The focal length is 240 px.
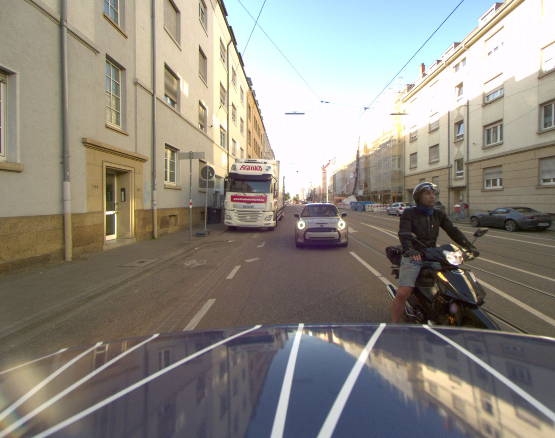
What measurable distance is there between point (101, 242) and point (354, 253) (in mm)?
7222

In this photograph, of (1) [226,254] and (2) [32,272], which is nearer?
(2) [32,272]

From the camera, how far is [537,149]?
12557 mm

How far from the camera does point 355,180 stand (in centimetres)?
4342

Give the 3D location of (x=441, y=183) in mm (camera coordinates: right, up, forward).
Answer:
(16163, 3422, 21929)

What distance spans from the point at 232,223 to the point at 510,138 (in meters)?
18.8

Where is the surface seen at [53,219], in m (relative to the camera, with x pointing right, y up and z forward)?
(-4.89, 0.01, 5.92)

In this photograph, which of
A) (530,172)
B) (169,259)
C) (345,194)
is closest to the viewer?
(169,259)

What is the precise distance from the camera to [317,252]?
7.74 meters

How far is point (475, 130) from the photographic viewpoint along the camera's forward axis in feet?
56.6

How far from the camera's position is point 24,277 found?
5.38 metres

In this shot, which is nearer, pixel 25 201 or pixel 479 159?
pixel 25 201

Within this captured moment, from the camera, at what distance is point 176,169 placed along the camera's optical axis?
11748 mm

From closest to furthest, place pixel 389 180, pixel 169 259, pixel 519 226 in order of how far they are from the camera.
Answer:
1. pixel 169 259
2. pixel 519 226
3. pixel 389 180

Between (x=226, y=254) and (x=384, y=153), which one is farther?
(x=384, y=153)

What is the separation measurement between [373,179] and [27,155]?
36.9 metres

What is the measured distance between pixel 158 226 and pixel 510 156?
21.2 meters

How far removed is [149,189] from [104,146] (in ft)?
7.72

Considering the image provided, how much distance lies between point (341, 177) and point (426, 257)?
59431mm

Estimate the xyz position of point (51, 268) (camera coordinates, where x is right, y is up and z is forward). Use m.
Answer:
(-4.86, -1.06, 5.91)

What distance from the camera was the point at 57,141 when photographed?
5856mm

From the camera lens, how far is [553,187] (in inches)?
467

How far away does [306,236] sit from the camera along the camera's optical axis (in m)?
7.30
